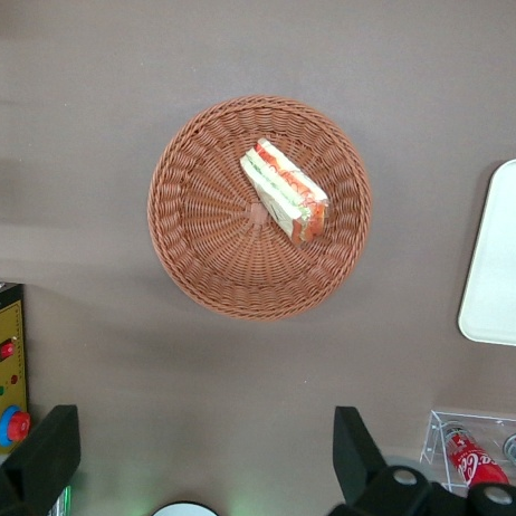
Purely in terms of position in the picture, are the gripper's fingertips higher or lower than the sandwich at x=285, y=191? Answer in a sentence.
In the picture, the gripper's fingertips appear lower than the sandwich at x=285, y=191.
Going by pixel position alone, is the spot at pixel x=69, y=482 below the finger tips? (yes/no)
Yes.
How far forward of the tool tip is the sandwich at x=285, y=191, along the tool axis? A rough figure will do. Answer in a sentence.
The gripper's remaining advance to be level with the sandwich at x=285, y=191 is 37 centimeters.
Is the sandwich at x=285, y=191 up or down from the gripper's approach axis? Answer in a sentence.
For pointing at the sandwich at x=285, y=191, the required vertical shift in the end effector's frame is up.
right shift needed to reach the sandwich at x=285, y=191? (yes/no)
Yes.
